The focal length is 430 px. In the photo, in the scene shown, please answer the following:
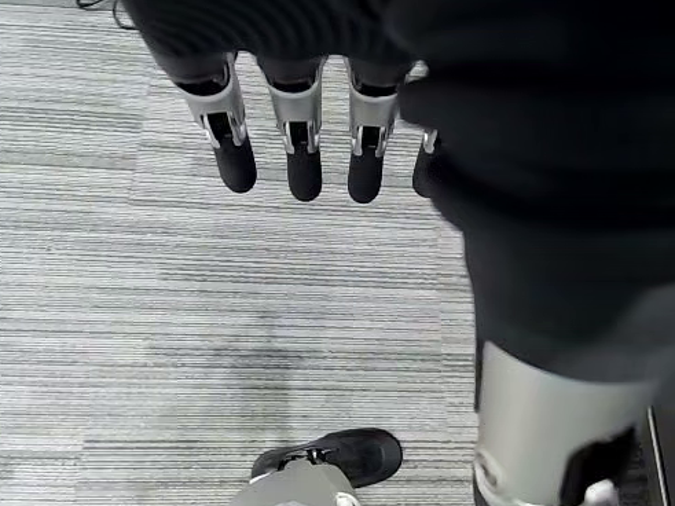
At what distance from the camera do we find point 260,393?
21.71 inches

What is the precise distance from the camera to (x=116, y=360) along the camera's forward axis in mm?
574

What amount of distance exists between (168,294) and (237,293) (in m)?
0.09

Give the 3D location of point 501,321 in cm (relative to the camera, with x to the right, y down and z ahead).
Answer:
(3.5, 1.5, 9.1)

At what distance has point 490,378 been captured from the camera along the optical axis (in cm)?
10.4

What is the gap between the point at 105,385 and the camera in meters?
0.56

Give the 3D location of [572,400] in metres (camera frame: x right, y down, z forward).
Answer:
(0.055, 0.035, 0.098)

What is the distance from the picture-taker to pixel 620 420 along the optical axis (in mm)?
94

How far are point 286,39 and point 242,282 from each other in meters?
0.54

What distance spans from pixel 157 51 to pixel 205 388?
524 mm

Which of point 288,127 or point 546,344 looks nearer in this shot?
point 546,344

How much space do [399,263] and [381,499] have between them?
1.006 ft

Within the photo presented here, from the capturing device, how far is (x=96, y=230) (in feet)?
2.09

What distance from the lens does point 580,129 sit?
0.190 feet

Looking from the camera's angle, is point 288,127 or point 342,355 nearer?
point 288,127

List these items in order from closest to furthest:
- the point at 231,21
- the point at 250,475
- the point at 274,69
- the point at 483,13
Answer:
the point at 483,13 < the point at 231,21 < the point at 274,69 < the point at 250,475

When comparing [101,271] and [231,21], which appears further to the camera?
[101,271]

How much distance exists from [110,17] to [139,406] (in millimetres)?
625

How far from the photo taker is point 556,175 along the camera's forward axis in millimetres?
64

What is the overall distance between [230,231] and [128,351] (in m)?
0.20

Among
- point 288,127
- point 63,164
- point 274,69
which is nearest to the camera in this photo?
point 274,69

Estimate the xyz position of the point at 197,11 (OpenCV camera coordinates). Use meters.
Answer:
(-0.024, -0.041, 0.078)

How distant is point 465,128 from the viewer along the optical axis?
0.07m
